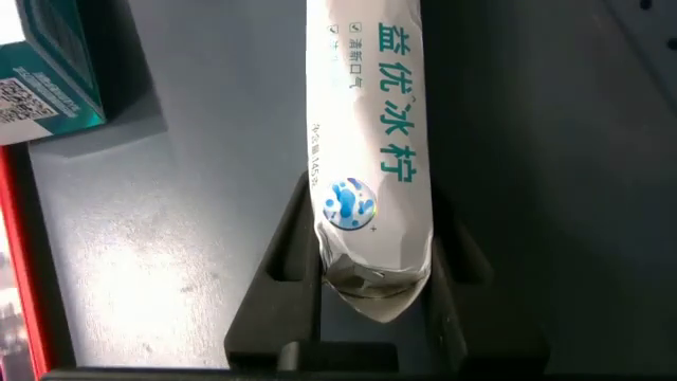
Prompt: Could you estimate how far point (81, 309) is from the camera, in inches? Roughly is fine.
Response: Its depth is about 5 in.

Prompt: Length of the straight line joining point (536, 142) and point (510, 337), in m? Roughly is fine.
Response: Looks like 0.11 m.

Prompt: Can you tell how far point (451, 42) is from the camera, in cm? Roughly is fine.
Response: The camera is 16 cm from point (451, 42).

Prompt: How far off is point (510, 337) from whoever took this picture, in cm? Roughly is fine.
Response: 7 cm from the camera.

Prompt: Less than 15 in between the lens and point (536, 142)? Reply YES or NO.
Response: YES

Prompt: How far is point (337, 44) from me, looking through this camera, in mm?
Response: About 102 mm.

